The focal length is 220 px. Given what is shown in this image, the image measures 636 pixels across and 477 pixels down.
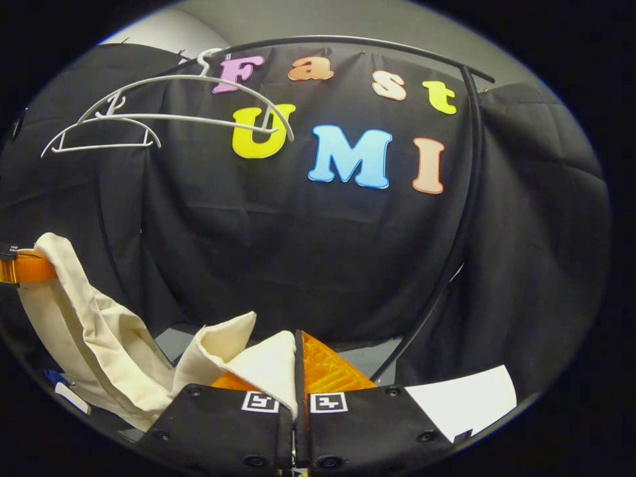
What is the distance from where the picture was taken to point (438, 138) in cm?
83.6

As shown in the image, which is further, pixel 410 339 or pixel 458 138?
pixel 458 138

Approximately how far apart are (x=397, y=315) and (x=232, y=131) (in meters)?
1.477

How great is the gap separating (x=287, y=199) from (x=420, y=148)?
0.700 m

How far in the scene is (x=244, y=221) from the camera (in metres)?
0.945

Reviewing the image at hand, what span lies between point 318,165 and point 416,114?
608 mm

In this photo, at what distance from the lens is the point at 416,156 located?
868 mm

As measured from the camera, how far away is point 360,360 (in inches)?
44.21

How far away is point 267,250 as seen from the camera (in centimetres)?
99.6

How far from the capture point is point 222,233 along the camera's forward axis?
3.109 feet

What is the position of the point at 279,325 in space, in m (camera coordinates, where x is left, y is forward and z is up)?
(0.219, 1.148, -0.587)

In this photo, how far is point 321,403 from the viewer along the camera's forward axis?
0.195 ft

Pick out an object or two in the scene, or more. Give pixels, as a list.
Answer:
- curved black rail (470, 193)
- cream garment (94, 338)
- white sheet (462, 400)

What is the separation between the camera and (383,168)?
0.889m

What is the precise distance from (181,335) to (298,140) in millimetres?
1467

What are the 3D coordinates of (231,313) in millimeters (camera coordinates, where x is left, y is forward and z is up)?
(486, 1074, -491)

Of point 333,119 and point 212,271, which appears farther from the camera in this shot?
point 212,271

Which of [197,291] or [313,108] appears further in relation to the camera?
[197,291]
